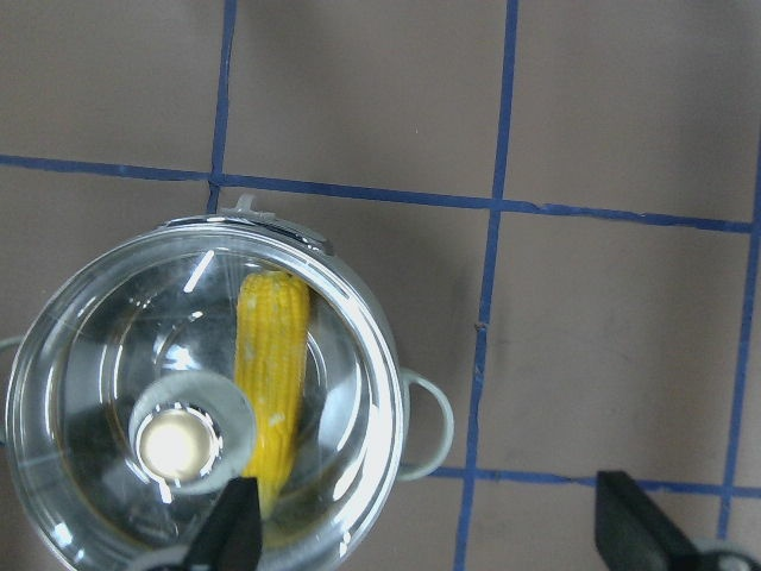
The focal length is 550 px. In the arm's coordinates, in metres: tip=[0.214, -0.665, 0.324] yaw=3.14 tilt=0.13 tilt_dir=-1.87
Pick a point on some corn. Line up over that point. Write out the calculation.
Corn: pixel (274, 300)
Spot straight below the gripper: (392, 385)
Error right in the image ≈ -0.079 m
Error up in the image ≈ 0.056 m
Image right, in the arm's axes = (cos(yaw), sin(yaw)) = (cos(3.14), sin(3.14)) = (-1.000, 0.002)
Image up, in the arm's axes = (-sin(yaw), cos(yaw)) = (-0.002, -1.000)
Move = error right × image right + error up × image up = -0.079 × (-1.000, 0.002) + 0.056 × (-0.002, -1.000) = (0.079, -0.056) m
Goal = tip + move = (0.214, -0.665) + (0.079, -0.056) = (0.293, -0.721) m
Distance to move = √(0.079² + (-0.056)²) = 0.097 m
Lined up before moving (within 0.02 m)? 0.097 ≥ 0.02, so no
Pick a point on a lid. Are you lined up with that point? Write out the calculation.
Lid: pixel (125, 365)
Spot straight below the gripper: (392, 385)
Error right in the image ≈ -0.198 m
Error up in the image ≈ 0.008 m
Image right, in the arm's axes = (cos(yaw), sin(yaw)) = (cos(3.14), sin(3.14)) = (-1.000, 0.002)
Image up, in the arm's axes = (-sin(yaw), cos(yaw)) = (-0.002, -1.000)
Move = error right × image right + error up × image up = -0.198 × (-1.000, 0.002) + 0.008 × (-0.002, -1.000) = (0.198, -0.008) m
Goal = tip + move = (0.214, -0.665) + (0.198, -0.008) = (0.412, -0.673) m
Distance to move = √(0.198² + (-0.008)²) = 0.198 m
Lined up (within 0.02 m)? 0.198 ≥ 0.02, so no
